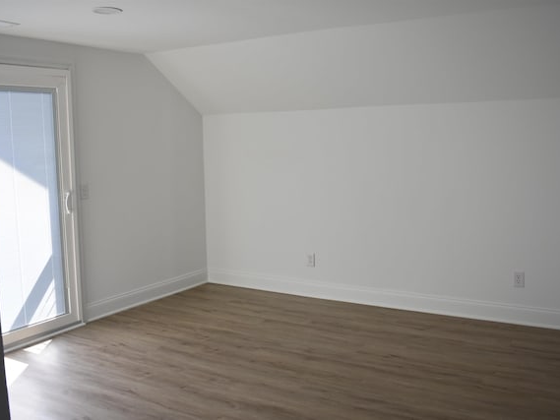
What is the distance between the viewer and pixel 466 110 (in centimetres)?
450

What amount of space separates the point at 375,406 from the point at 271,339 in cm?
127

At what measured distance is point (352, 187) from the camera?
16.7 ft

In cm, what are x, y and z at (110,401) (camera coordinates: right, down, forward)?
(-98, 111, 328)

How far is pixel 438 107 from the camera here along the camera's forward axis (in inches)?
181

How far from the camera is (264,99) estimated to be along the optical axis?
526 cm

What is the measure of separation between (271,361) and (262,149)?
2.36 metres

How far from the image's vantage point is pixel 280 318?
477 centimetres

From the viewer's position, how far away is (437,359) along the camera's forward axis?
3793 mm

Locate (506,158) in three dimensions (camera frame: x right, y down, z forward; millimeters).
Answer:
(1775, -401, 4392)

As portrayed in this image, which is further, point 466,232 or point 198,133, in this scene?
point 198,133

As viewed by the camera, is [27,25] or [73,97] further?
[73,97]

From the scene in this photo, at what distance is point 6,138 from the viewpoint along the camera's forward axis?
4027 mm

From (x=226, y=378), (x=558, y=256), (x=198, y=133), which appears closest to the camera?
(x=226, y=378)

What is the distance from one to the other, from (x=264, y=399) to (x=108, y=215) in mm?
2371

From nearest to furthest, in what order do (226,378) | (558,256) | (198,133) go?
1. (226,378)
2. (558,256)
3. (198,133)

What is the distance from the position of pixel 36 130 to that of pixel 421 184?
3.09 metres

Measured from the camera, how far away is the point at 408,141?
15.6ft

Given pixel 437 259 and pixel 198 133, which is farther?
pixel 198 133

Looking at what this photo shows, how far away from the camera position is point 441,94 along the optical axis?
4.47 meters

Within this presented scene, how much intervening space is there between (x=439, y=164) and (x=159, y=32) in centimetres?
244

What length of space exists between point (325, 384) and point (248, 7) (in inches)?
90.9

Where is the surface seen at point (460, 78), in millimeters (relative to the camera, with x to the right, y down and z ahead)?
(1354, -991, 4215)
